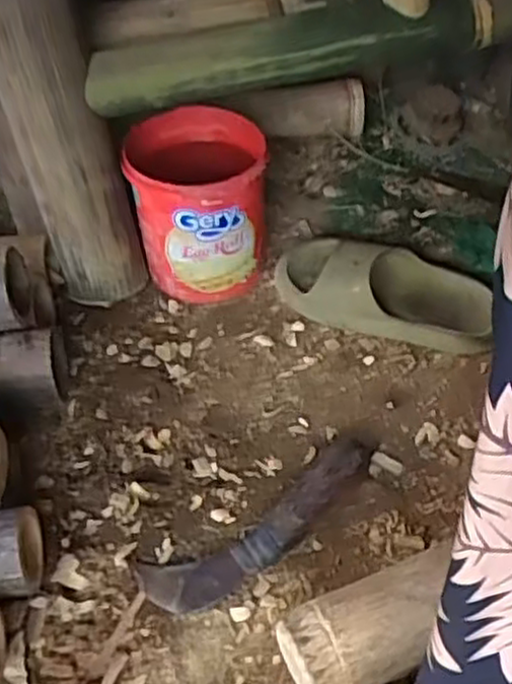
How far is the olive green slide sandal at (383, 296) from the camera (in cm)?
81.7
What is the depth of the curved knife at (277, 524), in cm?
64.7
